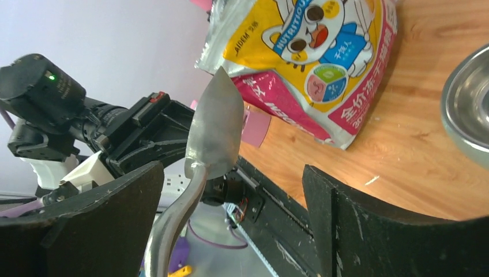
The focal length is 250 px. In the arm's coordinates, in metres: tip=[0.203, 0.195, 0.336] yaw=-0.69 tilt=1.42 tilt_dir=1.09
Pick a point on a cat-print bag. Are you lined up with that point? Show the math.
Cat-print bag: pixel (320, 40)
Going straight down, the gripper lands at: (440, 211)
Error right in the image: about -0.020 m
Error up in the image: about 0.213 m
Image right, in the arm's axes = (cos(yaw), sin(yaw)) = (cos(-0.69), sin(-0.69)) = (0.771, -0.637)
Image up, in the arm's axes = (-sin(yaw), cos(yaw)) = (0.637, 0.771)
Move = error right * image right + error up * image up = -0.020 * (0.771, -0.637) + 0.213 * (0.637, 0.771) = (0.120, 0.177) m
Goal = tip + move = (0.203, 0.195) + (0.120, 0.177) = (0.323, 0.372) m
Length of the move = sqrt(0.120^2 + 0.177^2) = 0.214 m
Lined up (within 0.02 m)? 0.214 >= 0.02, so no
